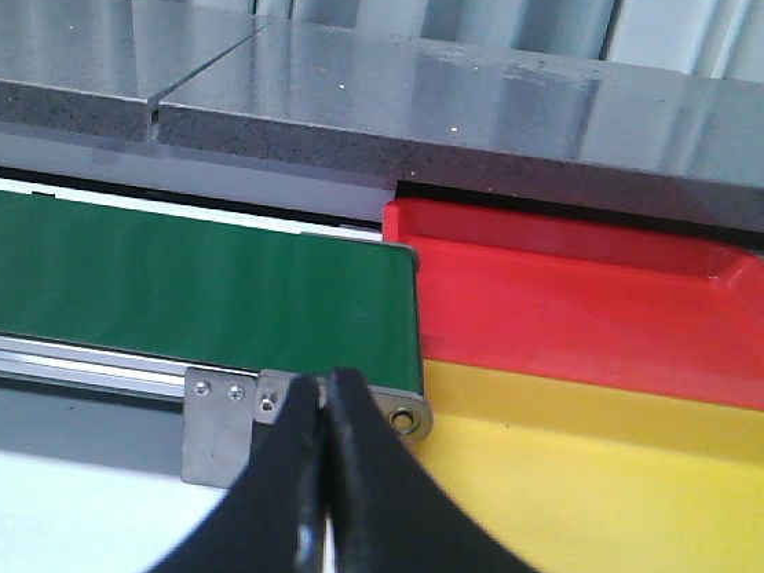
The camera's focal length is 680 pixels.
the yellow tray @ (609,486) offset from fingertips (metres; use signs: + is right and down and forward)	(0.149, 0.178, 0.196)
